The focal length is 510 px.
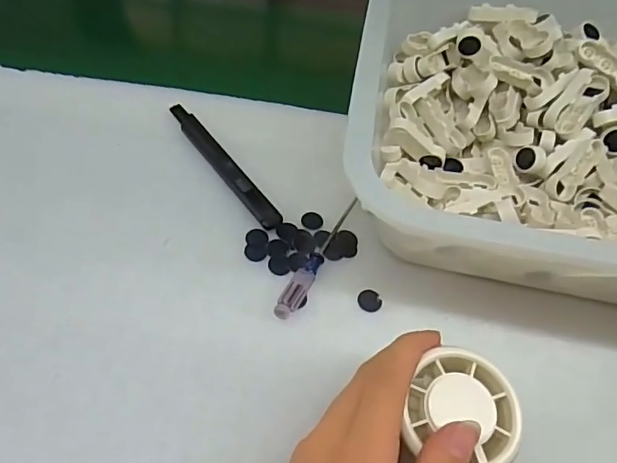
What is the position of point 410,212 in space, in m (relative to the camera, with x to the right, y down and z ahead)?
(0.059, -0.011, 0.304)

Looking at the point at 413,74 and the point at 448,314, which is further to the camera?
the point at 413,74

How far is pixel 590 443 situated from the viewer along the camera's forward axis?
0.30 m

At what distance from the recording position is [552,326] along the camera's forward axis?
0.34 meters

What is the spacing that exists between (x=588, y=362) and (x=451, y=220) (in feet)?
0.43

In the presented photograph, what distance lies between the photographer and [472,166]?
373 mm

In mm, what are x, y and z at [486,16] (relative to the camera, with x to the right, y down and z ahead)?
(140, -170, 415)

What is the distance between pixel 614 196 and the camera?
33.8 centimetres

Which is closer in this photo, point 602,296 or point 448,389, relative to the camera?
point 448,389

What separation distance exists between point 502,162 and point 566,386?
0.15 metres

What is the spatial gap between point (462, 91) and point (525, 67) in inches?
1.88

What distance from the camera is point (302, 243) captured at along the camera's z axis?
0.35 metres

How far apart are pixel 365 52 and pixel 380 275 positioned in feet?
0.48

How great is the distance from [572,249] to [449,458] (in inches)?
5.89

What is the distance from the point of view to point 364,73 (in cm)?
32.7

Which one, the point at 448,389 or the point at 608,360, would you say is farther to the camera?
the point at 608,360

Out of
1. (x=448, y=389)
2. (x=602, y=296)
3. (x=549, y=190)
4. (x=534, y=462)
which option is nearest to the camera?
(x=448, y=389)

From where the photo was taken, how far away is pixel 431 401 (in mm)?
234

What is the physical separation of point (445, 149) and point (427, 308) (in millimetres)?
112

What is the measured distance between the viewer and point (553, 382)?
31.9cm

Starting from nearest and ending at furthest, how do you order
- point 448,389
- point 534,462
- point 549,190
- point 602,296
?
1. point 448,389
2. point 534,462
3. point 602,296
4. point 549,190

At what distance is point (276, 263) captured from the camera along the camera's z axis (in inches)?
13.24

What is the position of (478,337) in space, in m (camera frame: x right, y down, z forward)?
(0.106, 0.066, 0.326)
